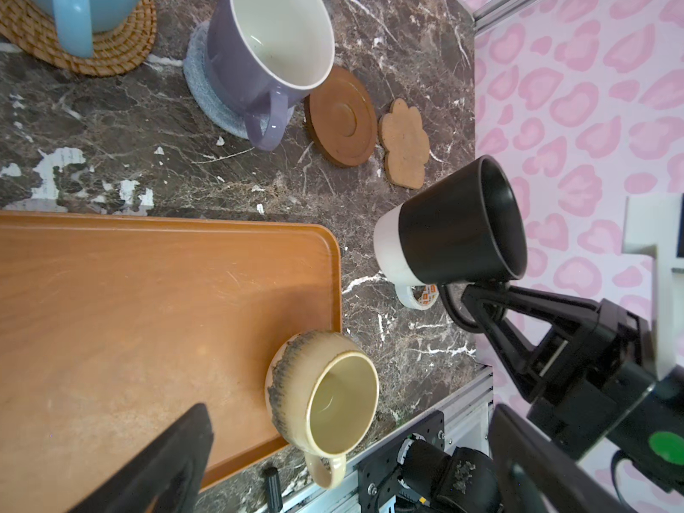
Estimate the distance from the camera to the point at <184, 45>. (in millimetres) About 255 millimetres.
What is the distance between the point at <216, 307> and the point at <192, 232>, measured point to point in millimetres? About 67 millimetres.
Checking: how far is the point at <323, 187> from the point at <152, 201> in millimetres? About 177 millimetres.
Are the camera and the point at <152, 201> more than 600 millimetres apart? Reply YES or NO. NO.
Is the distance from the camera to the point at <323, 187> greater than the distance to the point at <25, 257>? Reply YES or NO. YES.
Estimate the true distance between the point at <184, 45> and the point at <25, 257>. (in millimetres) About 197 millimetres.
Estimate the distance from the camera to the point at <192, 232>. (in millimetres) About 256 millimetres.
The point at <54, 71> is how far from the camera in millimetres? About 204 millimetres.
